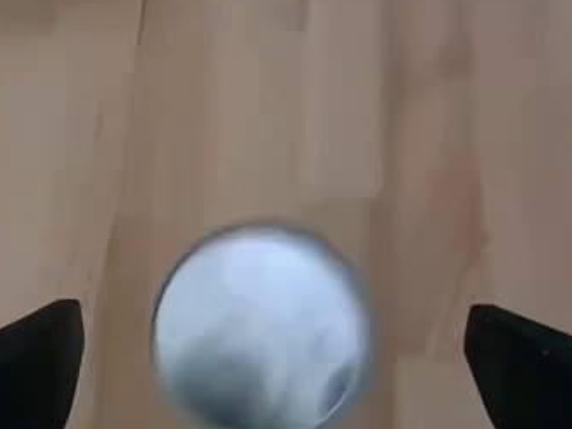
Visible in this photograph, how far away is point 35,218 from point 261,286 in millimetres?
151

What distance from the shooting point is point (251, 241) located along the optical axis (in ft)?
0.575

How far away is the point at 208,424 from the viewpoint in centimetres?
15.6

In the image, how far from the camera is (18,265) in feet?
0.844

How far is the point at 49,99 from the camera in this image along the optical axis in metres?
0.285

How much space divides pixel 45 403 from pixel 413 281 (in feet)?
0.719

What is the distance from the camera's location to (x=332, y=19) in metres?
0.320

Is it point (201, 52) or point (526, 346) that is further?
point (201, 52)

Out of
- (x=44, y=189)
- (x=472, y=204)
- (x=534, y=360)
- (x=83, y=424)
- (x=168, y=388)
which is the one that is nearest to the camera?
(x=534, y=360)

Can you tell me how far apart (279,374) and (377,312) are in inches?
4.69

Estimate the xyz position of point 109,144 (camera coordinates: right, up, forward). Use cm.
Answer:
(-9.1, 3.6, 28.2)

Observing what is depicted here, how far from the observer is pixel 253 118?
11.65 inches

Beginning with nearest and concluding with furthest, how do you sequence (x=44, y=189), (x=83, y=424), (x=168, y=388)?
1. (x=168, y=388)
2. (x=83, y=424)
3. (x=44, y=189)

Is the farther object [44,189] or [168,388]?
[44,189]

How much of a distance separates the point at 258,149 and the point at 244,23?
0.076m

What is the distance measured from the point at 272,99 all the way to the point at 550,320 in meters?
0.178

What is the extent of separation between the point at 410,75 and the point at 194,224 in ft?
0.472

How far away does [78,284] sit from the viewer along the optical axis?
0.848ft

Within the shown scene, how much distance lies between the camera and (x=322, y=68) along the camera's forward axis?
310 millimetres

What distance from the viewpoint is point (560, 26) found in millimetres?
337

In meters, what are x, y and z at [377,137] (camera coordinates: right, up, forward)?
(0.047, 0.040, 0.301)

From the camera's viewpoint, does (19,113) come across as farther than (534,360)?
Yes

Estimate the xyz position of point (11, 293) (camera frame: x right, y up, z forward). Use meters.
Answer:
(-0.131, -0.037, 0.253)
